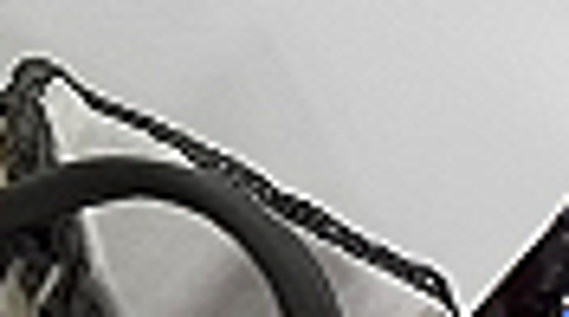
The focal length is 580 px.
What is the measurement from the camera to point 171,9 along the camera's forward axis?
0.33 meters

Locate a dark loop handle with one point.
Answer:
(177, 190)

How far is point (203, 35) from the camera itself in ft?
1.16

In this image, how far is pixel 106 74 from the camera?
1.099 ft

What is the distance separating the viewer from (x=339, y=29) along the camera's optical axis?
400 mm

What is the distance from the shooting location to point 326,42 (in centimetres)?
40.0

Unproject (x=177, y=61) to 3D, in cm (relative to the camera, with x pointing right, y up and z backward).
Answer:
(-6.6, 6.0, -35.4)

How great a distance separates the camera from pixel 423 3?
419mm

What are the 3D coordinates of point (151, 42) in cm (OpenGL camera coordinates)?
(-7.9, 7.0, -33.8)

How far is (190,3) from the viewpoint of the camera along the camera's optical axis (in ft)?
1.10

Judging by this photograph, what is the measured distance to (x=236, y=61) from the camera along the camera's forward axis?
376 millimetres
